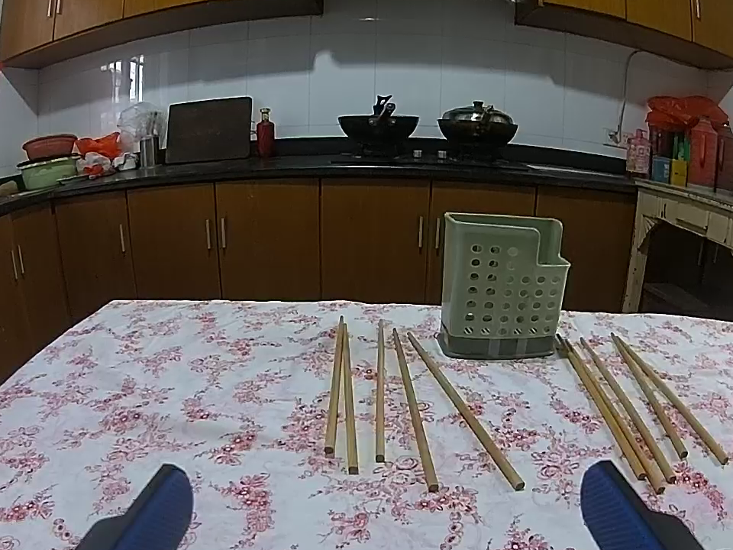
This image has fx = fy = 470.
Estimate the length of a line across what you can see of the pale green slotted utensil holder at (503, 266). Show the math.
Real size ≈ 13.2 cm
Edge pixels: (442, 284), (564, 290)
Apparent size = sqrt((564 - 442)^2 + (290 - 284)^2) = 122 px
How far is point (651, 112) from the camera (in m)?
1.850
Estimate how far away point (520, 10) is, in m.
1.678
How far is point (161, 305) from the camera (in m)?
0.613
